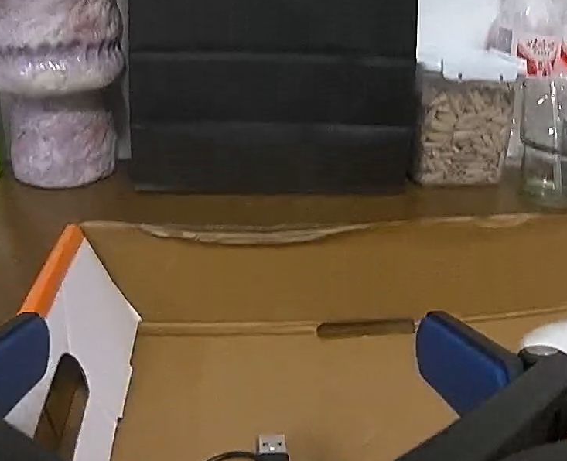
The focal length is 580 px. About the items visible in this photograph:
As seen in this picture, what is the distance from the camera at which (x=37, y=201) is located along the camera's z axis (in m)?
0.497

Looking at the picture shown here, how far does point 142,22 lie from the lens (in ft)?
1.532

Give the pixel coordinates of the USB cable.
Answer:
(266,458)

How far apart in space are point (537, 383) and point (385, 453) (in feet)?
0.601

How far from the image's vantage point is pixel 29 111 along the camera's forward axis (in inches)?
19.42

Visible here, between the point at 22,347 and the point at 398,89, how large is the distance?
0.436 meters

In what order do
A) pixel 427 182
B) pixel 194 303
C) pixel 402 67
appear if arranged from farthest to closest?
pixel 427 182, pixel 402 67, pixel 194 303

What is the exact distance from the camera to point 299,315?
0.333m

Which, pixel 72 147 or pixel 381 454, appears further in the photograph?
pixel 72 147

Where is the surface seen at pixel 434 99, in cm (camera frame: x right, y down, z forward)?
(14.1, -11.8, 51.2)

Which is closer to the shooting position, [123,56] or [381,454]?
[381,454]

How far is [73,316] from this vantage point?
253mm

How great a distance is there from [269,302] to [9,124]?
1.236ft

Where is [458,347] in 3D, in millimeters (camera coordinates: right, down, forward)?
(39, 26, 123)

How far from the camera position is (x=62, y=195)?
1.682ft

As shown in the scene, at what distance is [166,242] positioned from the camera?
30.8cm

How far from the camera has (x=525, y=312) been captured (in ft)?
1.143

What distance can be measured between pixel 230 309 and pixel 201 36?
26.1 centimetres
